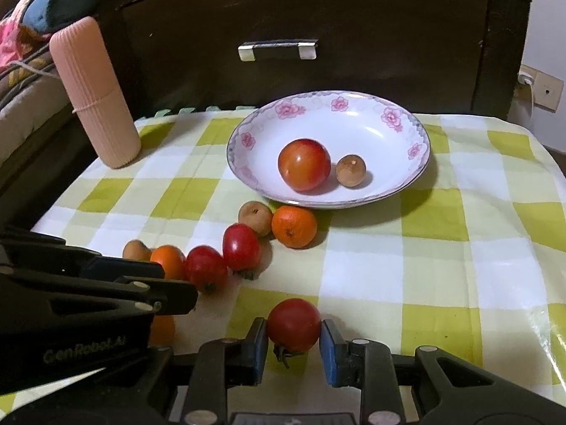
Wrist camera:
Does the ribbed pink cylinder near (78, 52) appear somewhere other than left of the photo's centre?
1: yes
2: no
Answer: 2: no
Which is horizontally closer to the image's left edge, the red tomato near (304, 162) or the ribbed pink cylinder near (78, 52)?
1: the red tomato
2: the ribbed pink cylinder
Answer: 2: the ribbed pink cylinder
